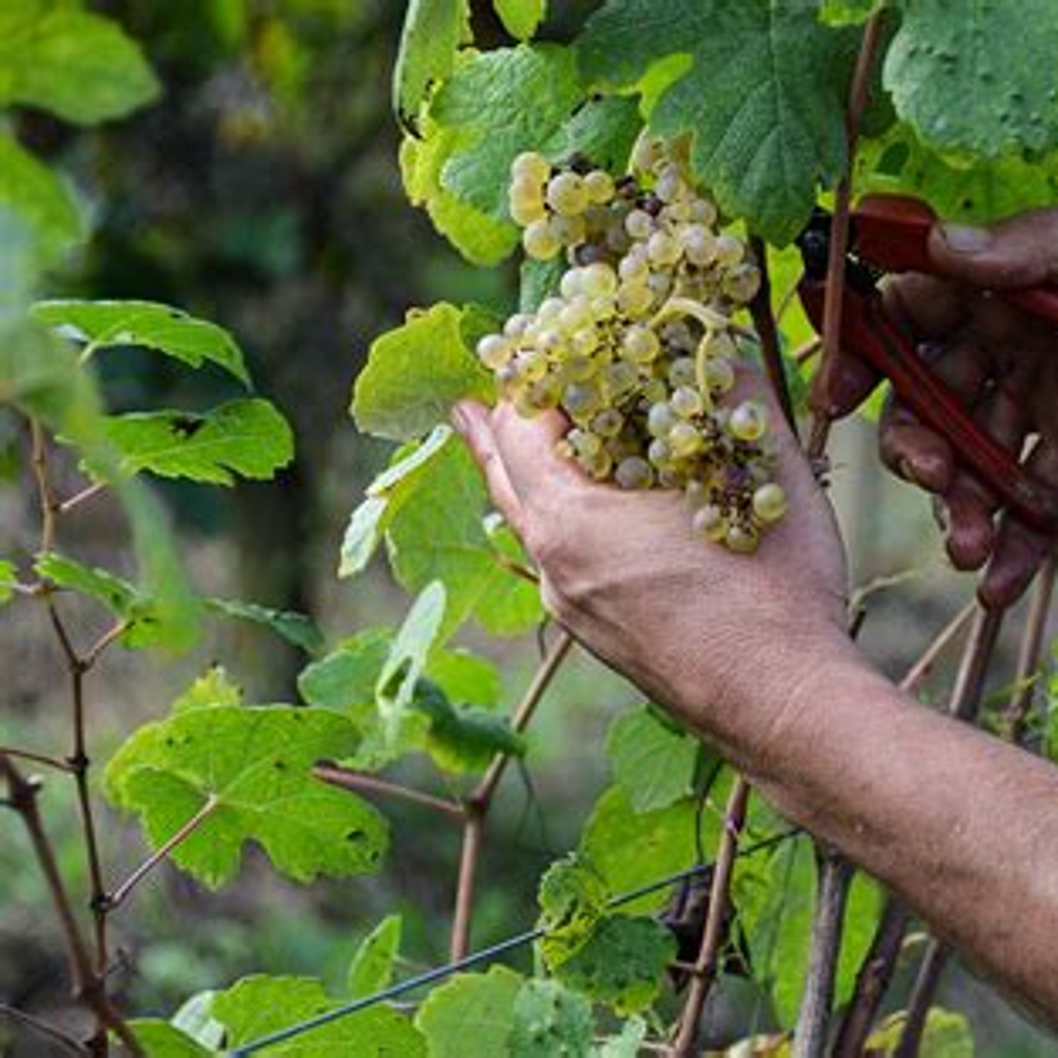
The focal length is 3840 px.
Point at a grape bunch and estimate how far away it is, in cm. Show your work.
Location: (640, 336)
Edges: (569, 160), (731, 549)
Apparent size = √((731 - 569)² + (549 - 160)²) = 421 px
True size ≈ 13.7 cm
Distance from the camera = focal length · true size / apparent size = 3840 · 13.7 / 421 = 125.0 cm
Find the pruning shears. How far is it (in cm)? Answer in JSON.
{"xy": [917, 383], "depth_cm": 139.5}
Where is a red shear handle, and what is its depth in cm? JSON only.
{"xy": [1056, 305], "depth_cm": 136.3}
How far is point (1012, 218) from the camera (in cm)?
133.2
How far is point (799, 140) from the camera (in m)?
1.241
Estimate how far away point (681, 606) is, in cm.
127.6
